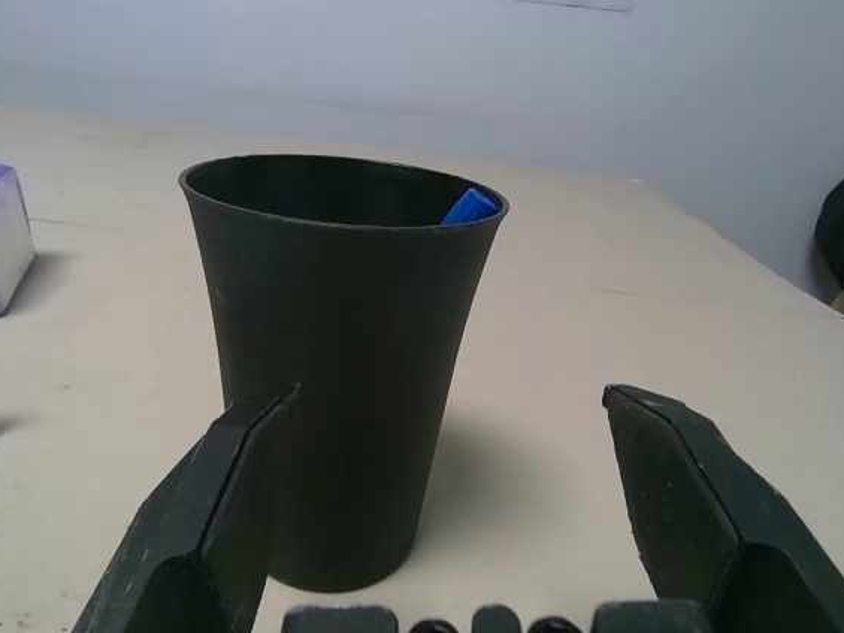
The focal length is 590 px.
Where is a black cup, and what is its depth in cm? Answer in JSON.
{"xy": [341, 282], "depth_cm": 12.2}
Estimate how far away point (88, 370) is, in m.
0.272
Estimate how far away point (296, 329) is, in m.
0.129
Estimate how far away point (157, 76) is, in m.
1.227
